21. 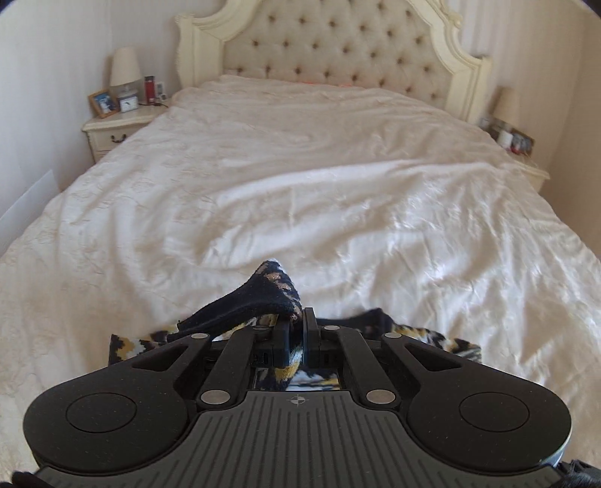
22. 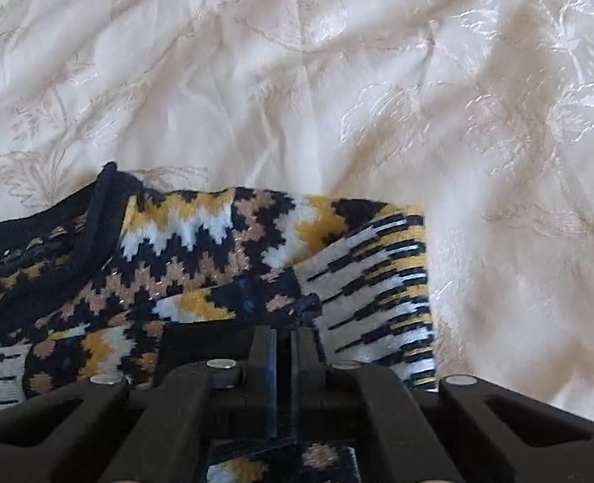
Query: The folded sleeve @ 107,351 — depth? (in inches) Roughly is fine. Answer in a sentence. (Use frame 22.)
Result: That's 9 inches.
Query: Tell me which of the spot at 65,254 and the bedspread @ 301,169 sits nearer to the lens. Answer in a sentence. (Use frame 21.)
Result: That's the spot at 65,254.
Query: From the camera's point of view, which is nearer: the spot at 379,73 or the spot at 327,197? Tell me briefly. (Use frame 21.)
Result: Should be the spot at 327,197.
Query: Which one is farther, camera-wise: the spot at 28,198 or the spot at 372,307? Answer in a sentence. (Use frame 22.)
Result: That's the spot at 28,198.
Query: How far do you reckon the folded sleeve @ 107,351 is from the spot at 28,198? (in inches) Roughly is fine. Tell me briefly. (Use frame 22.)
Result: roughly 6 inches
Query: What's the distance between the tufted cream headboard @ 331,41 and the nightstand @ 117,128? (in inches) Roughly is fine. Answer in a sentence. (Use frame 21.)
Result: I'd say 51 inches.
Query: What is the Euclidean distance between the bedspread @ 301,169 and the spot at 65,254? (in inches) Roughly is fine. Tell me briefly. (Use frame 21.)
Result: Around 22 inches.
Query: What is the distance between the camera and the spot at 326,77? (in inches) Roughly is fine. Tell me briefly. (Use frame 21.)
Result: Looks like 54 inches.
